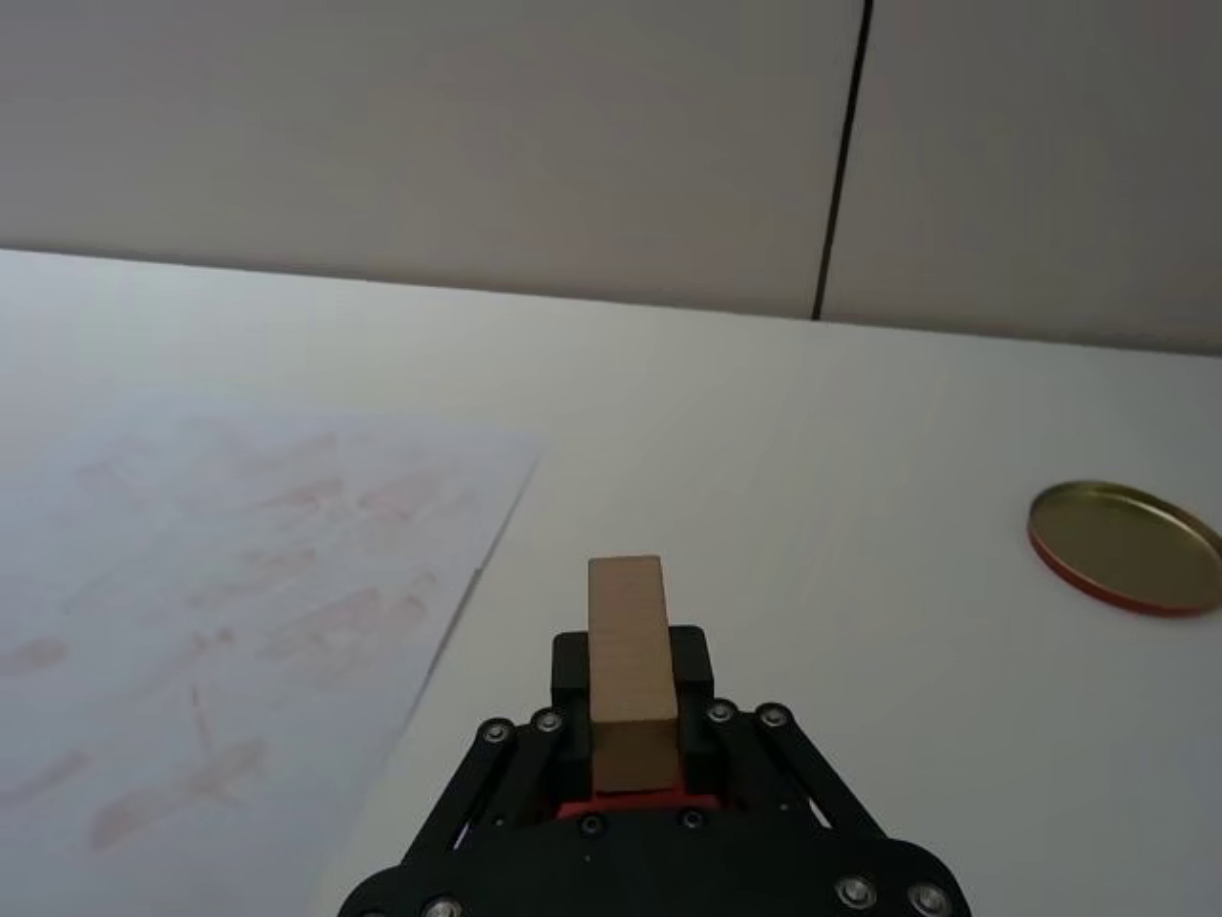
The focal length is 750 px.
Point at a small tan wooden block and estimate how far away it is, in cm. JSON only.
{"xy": [632, 660], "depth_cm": 16.3}
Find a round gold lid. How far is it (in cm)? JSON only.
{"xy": [1123, 543], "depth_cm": 27.1}
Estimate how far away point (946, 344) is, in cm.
39.0
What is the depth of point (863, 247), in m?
0.386
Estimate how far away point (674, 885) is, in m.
0.100
